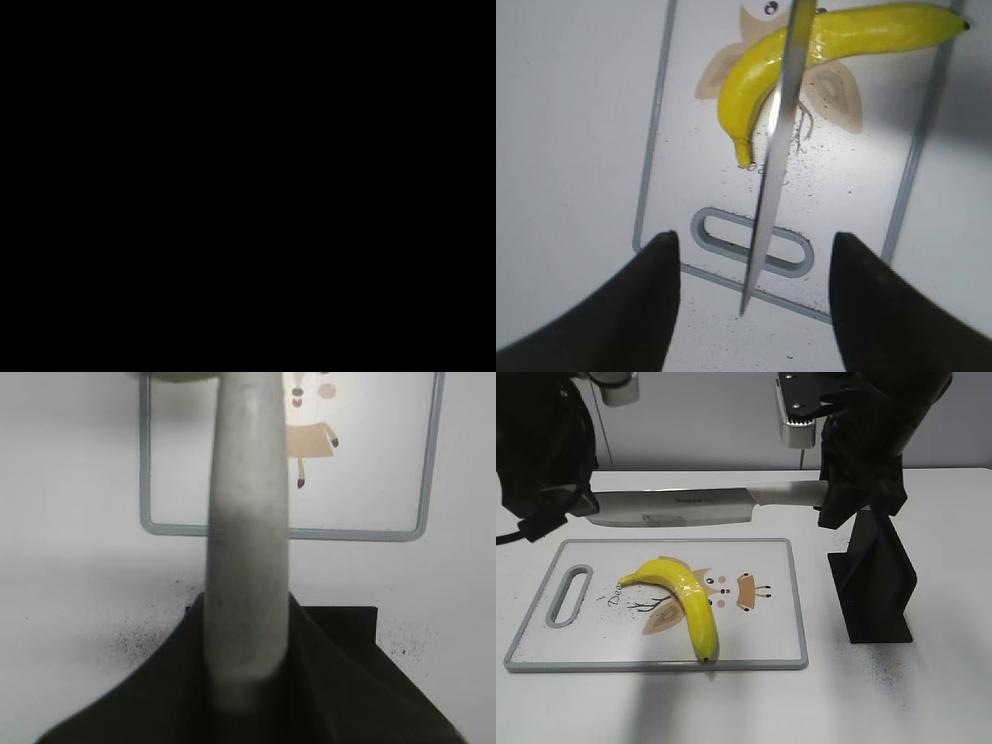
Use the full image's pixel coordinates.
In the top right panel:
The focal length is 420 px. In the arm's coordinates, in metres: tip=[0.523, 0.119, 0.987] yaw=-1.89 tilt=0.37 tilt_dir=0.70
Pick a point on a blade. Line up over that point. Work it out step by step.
Blade: pixel (782, 123)
Spot straight below the gripper: (841, 150)
Error right in the picture ~ -0.045 m
Error up in the picture ~ 0.020 m
Picture right, in the arm's axes = (cos(yaw), sin(yaw)) = (cos(-1.89), sin(-1.89)) = (-0.314, -0.949)
Picture up, in the arm's axes = (-sin(yaw), cos(yaw)) = (0.949, -0.314)
Move = error right * picture right + error up * picture up = -0.045 * (-0.314, -0.949) + 0.020 * (0.949, -0.314) = (0.033, 0.036) m
Target = tip + move = (0.523, 0.119) + (0.033, 0.036) = (0.556, 0.155) m
Length of the move = sqrt(0.033**2 + 0.036**2) = 0.049 m
Lined up before moving (within 0.02 m)? 0.049 >= 0.02, so no
